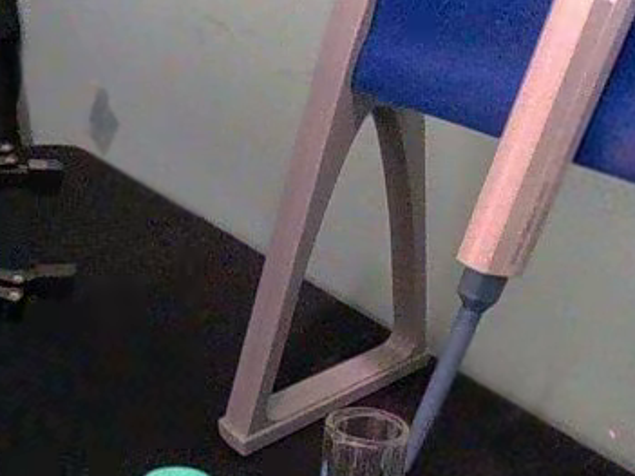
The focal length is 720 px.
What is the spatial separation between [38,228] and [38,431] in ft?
0.961

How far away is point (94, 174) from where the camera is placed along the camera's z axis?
0.790 metres

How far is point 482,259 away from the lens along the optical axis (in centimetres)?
26.2

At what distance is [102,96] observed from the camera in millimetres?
804

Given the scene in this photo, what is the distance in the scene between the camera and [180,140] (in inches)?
27.91

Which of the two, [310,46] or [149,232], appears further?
[149,232]

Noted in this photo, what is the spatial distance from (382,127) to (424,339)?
0.163 meters

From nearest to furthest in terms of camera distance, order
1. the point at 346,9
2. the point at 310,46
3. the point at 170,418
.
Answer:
the point at 346,9, the point at 170,418, the point at 310,46

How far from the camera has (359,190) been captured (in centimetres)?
54.1

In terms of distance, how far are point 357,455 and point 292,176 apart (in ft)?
0.812

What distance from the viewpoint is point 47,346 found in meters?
0.484

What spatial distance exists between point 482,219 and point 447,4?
0.344 feet

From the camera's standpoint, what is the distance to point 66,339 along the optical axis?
49.5 cm

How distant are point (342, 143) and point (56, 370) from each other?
249 millimetres

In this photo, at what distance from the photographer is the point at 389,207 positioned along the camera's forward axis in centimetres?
43.3

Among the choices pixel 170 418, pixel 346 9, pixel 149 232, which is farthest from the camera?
pixel 149 232

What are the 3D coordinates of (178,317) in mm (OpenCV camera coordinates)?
(-105, 60, 533)

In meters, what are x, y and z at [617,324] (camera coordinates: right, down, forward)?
(0.173, 0.050, 0.407)

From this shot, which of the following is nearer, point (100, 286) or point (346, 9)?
point (346, 9)

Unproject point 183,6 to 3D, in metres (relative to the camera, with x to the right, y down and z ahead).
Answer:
(-0.119, -0.204, 0.651)

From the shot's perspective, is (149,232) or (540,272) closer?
(540,272)

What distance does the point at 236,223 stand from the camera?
670 millimetres

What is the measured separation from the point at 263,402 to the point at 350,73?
18.4 cm
